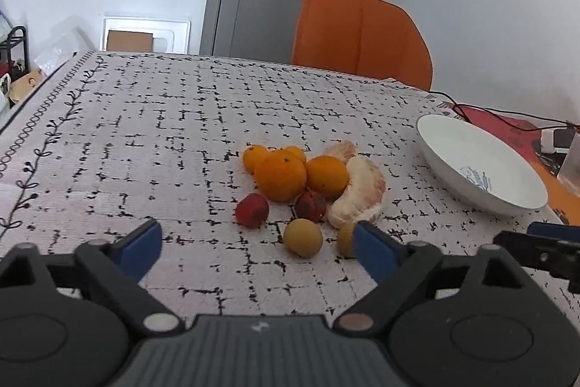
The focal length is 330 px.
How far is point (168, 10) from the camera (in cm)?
156.7
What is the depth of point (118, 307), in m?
0.062
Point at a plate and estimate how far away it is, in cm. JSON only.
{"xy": [482, 169], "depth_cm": 38.4}
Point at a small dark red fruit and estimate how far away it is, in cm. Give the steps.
Location: (251, 211)
Edge pixels: (244, 226), (260, 194)
Apparent size = √((260 − 244)² + (226 − 194)²) = 36 px
Real size ≈ 2.5 cm
Depth = focal length × real size / apparent size = 330 × 2.5 / 36 = 22.9 cm
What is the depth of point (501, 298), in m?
0.057
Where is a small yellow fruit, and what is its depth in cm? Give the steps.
Location: (301, 235)
Edge pixels: (295, 253), (311, 221)
Apparent size = √((311 − 295)² + (253 − 221)²) = 36 px
Real size ≈ 2.5 cm
Depth = focal length × real size / apparent size = 330 × 2.5 / 36 = 22.9 cm
